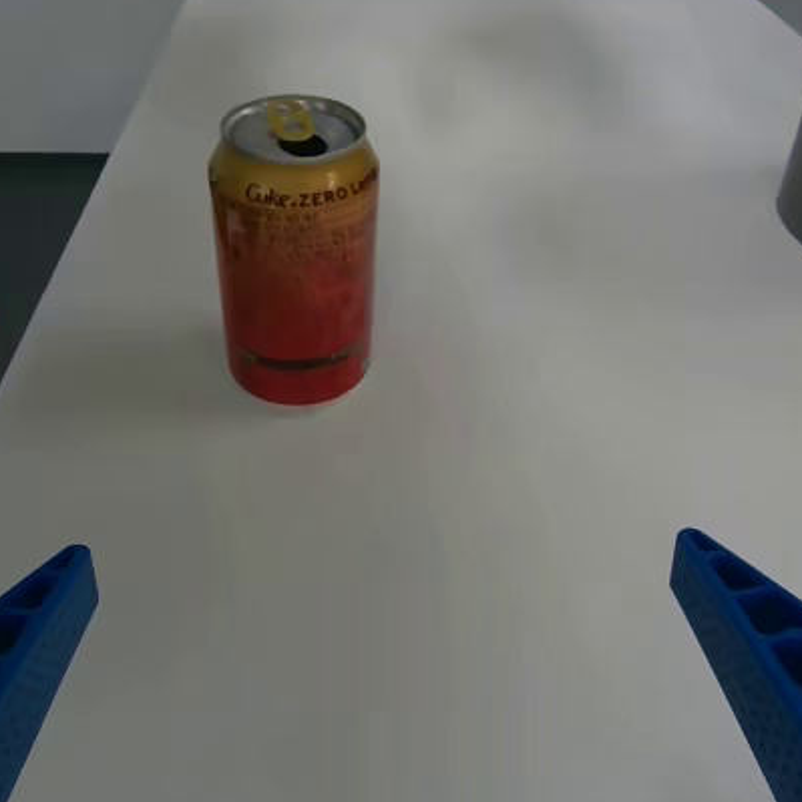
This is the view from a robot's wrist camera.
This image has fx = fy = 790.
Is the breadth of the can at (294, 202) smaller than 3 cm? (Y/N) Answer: N.
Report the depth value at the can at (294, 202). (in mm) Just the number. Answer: 282
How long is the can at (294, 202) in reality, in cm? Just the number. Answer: 12.9
